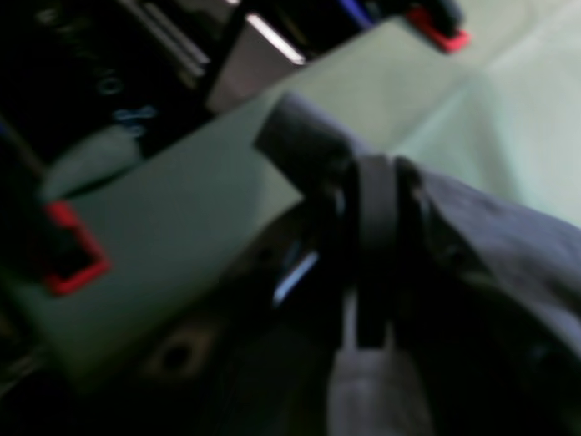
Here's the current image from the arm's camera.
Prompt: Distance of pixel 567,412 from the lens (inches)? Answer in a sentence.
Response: The camera sees pixel 567,412 at a depth of 2.0 inches.

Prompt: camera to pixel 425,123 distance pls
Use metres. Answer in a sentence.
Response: From the lens, pixel 425,123 is about 0.352 metres away.

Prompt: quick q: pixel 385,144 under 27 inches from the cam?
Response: Yep

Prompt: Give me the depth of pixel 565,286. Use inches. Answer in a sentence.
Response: The distance between the lens and pixel 565,286 is 10.4 inches.

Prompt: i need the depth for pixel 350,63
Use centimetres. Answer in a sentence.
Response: The distance between the lens and pixel 350,63 is 37.3 centimetres.

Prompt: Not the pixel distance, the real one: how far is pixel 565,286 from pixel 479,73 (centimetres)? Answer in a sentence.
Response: The segment joining pixel 565,286 and pixel 479,73 has a length of 20.6 centimetres.

